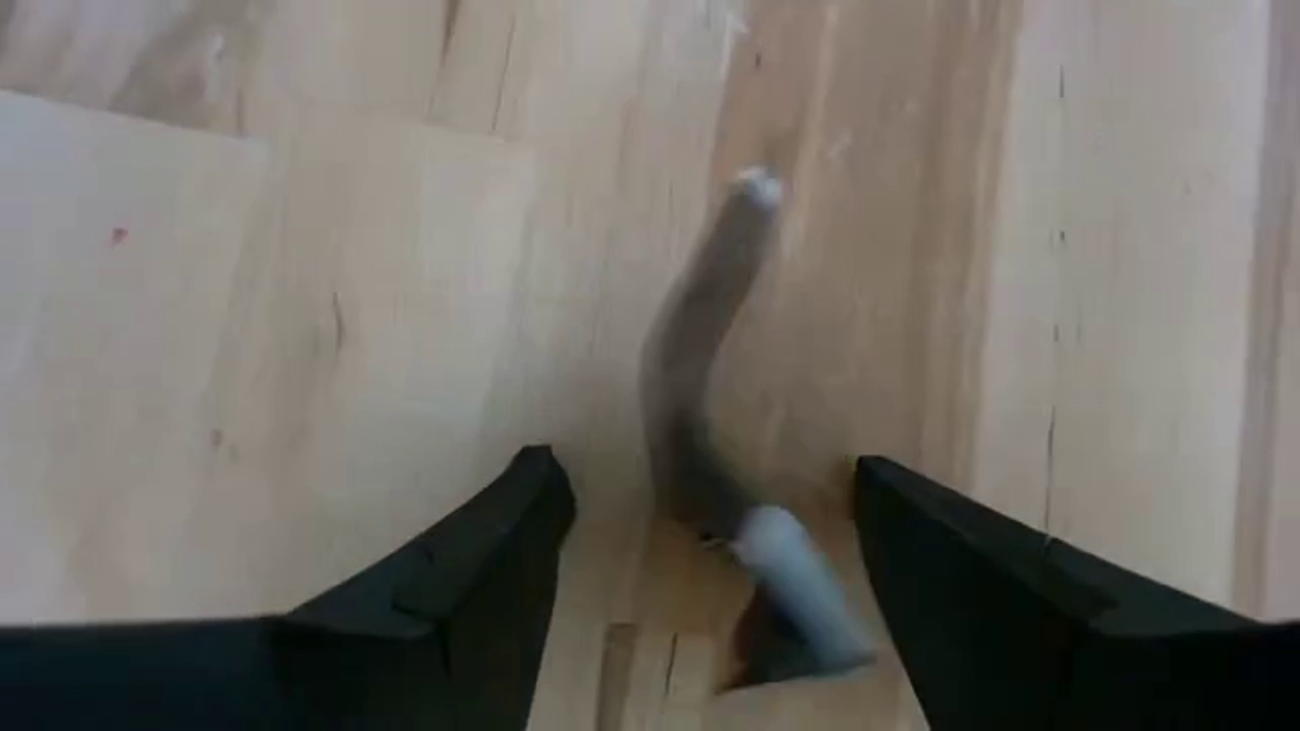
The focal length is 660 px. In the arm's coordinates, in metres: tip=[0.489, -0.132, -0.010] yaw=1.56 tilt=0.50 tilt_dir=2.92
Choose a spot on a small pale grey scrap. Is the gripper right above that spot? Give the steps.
Small pale grey scrap: pixel (803, 595)
Spot straight below the gripper: (715, 487)
Offset right in the image ≈ 0.012 m
Offset up in the image ≈ -0.017 m
Image right, in the arm's axes = (cos(yaw), sin(yaw)) = (cos(1.56), sin(1.56)) = (0.011, 1.000)
Image up, in the arm's axes = (-sin(yaw), cos(yaw)) = (-1.000, 0.011)
Move = offset right · image right + offset up · image up = 0.012 · (0.011, 1.000) + (-0.017) · (-1.000, 0.011) = (0.017, 0.012) m
Target = tip + move = (0.489, -0.132) + (0.017, 0.012) = (0.506, -0.120) m
Length of the move = √(0.017² + 0.012²) = 0.021 m
Lined up (within 0.02 m)? 0.021 ≥ 0.02, so no
